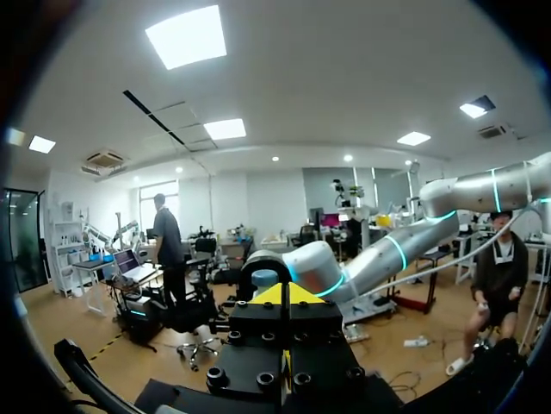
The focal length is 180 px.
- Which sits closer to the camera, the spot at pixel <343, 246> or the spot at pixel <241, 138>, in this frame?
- the spot at pixel <241, 138>
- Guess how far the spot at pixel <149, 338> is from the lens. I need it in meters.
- ~1.3 m
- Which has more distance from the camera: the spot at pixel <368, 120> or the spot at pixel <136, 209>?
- the spot at pixel <136, 209>
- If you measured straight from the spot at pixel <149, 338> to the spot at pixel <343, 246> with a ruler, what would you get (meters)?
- ~4.4 m
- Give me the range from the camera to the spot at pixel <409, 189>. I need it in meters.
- ~5.5 m
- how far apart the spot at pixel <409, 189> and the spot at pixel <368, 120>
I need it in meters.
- ~4.3 m
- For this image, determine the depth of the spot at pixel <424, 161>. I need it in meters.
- ~4.2 m
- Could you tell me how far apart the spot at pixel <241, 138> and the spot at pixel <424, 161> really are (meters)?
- ~5.1 m
